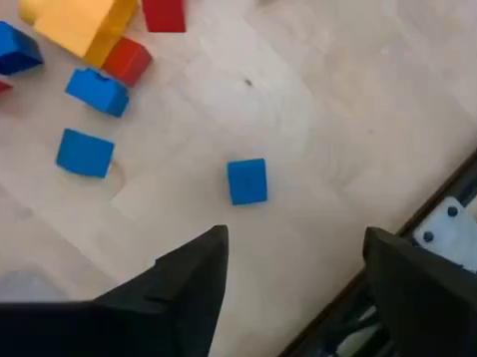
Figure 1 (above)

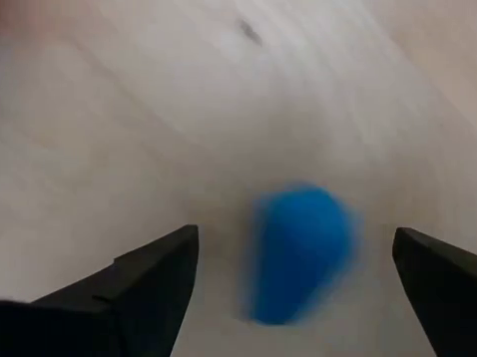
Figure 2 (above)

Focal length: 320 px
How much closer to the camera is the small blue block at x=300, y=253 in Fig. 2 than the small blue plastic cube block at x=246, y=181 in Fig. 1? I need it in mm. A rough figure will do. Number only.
145
